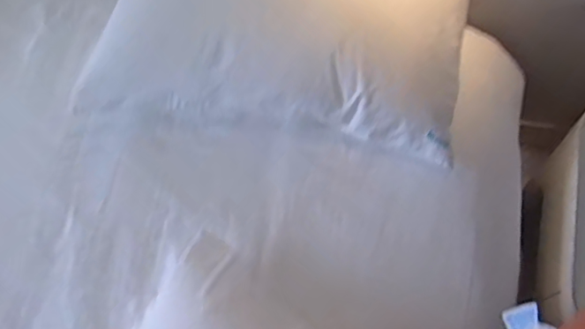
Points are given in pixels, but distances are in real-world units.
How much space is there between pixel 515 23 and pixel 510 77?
8.68 inches

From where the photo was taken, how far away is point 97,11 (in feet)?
4.27

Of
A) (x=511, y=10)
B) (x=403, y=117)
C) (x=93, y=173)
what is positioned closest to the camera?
(x=403, y=117)

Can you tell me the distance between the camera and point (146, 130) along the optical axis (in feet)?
3.37

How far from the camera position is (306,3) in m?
1.05

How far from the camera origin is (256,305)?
0.80 m

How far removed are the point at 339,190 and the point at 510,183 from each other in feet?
1.07

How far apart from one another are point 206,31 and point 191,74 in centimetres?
8.9

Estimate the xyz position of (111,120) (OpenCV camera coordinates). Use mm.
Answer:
(-364, -89, 1031)

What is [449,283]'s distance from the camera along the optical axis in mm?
908

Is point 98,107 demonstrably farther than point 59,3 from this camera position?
No

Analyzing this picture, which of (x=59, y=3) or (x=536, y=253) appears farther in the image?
(x=59, y=3)

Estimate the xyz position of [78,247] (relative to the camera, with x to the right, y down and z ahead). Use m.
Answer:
(-0.399, 0.155, 0.966)

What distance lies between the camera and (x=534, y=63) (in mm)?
1347

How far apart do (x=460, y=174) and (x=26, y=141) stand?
905mm

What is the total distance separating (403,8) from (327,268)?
510mm

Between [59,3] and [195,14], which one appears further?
[59,3]

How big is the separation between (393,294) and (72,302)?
1.859 feet

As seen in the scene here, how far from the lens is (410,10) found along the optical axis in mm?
989

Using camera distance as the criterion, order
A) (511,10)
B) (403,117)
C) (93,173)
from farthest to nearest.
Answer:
(511,10)
(93,173)
(403,117)

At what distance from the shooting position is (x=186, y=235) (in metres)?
0.97

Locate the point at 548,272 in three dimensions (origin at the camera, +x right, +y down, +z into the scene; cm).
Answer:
(49.4, 20.9, 102.6)

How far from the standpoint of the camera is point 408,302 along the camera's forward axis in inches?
36.06
